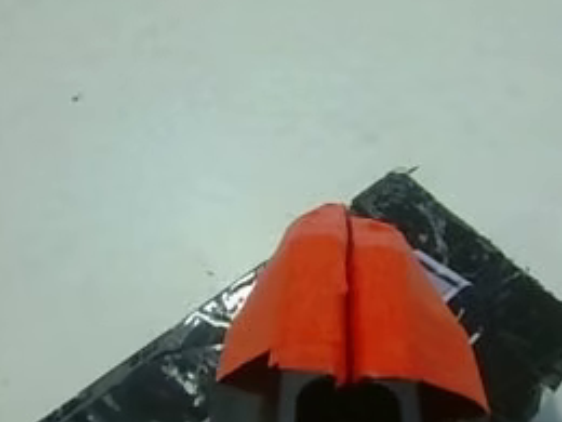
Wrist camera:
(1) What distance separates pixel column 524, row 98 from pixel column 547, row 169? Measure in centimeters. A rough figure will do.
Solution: approx 3 cm
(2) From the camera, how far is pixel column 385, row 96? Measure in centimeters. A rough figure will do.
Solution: Its depth is about 20 cm.
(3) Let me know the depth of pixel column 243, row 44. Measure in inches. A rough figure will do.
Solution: Looks like 8 in.
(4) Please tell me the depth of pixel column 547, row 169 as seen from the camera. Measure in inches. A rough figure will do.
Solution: It's 7 in away.
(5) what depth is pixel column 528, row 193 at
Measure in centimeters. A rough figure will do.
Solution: Roughly 17 cm from the viewpoint.
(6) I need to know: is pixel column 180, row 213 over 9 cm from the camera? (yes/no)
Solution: Yes.
